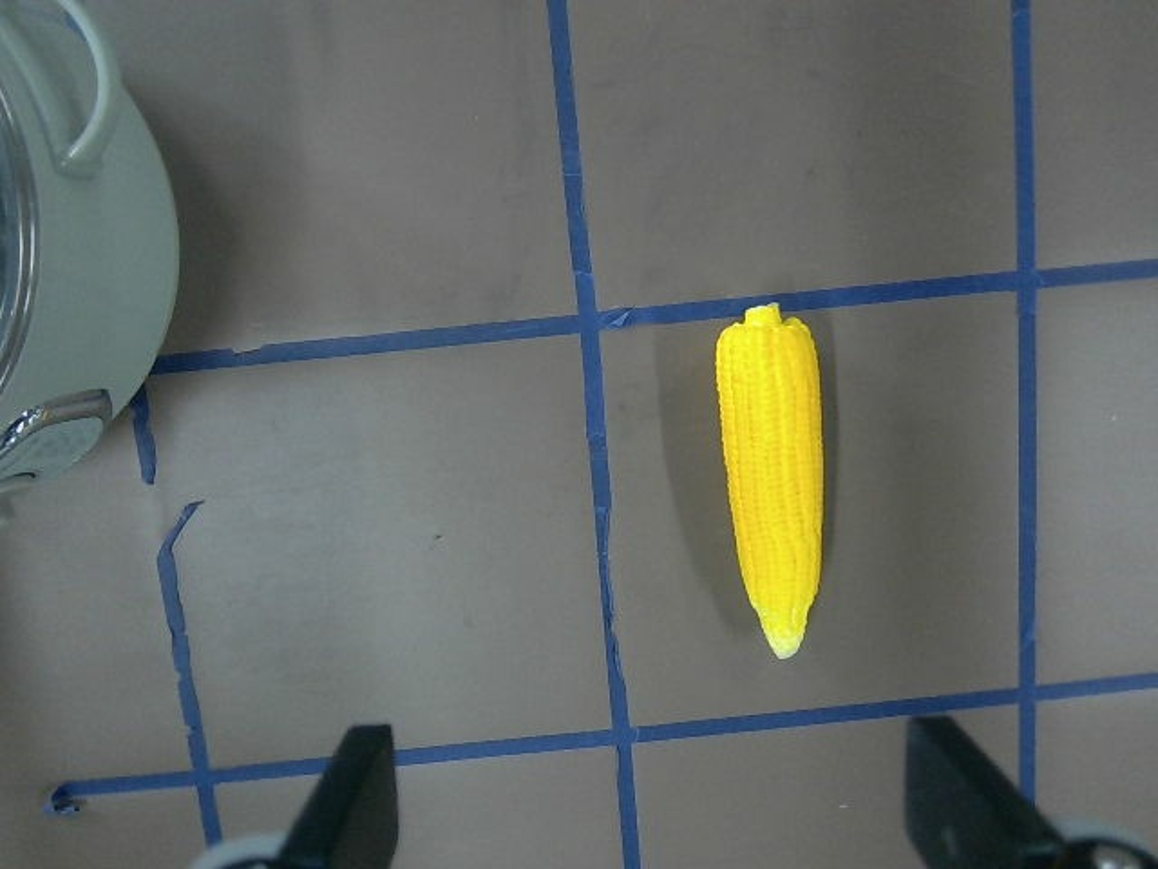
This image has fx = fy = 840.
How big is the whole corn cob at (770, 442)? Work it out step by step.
Actual size ≈ 18.8 cm
Opposite edges: (764, 307), (781, 657)
Size in pixels = √((781 − 764)² + (657 − 307)²) = 350 px
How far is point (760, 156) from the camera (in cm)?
43.8
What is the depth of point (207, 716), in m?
0.483
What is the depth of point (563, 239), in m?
0.443
